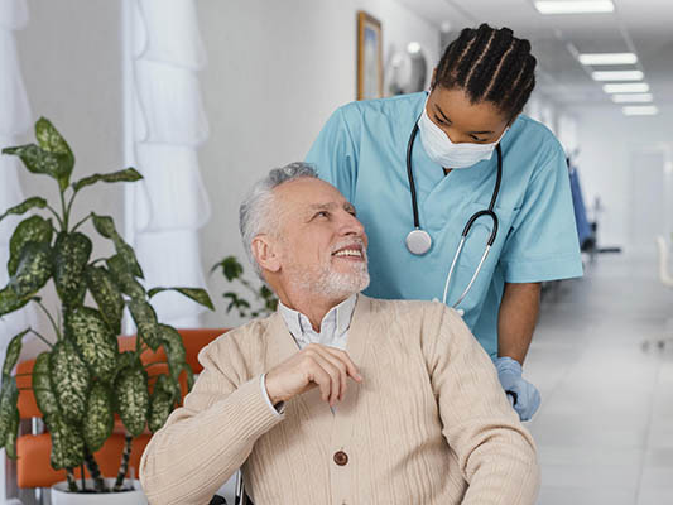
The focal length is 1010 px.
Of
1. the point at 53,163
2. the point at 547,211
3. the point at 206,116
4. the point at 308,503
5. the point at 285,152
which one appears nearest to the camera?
the point at 308,503

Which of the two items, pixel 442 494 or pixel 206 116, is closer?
pixel 442 494

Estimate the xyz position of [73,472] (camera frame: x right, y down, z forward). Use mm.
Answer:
(-862, 723, 3339)

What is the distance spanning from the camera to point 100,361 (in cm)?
287

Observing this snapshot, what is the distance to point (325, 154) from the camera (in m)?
2.06

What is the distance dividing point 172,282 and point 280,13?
2.13m

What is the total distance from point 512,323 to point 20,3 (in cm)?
239

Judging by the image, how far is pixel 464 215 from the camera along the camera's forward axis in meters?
1.98

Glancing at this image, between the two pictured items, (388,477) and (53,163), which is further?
(53,163)

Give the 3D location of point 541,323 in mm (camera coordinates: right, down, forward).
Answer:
(1938, 676, 9602)

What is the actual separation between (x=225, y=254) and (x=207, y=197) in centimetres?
49

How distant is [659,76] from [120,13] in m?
12.2

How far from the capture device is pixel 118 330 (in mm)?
3031

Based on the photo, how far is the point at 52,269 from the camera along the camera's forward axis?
285 cm

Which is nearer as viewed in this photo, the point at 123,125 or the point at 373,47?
the point at 123,125

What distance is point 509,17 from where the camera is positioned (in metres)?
9.48

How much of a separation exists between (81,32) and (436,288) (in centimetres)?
258

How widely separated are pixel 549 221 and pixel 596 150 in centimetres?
2101

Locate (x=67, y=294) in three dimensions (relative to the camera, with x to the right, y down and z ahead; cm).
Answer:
(-77, 12, 290)

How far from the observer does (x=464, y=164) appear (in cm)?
192

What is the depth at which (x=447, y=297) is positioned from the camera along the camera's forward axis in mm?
2006

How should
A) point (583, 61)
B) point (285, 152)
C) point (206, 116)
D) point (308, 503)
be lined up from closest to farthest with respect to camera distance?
point (308, 503) → point (206, 116) → point (285, 152) → point (583, 61)

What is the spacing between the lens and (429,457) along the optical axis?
1.71 metres
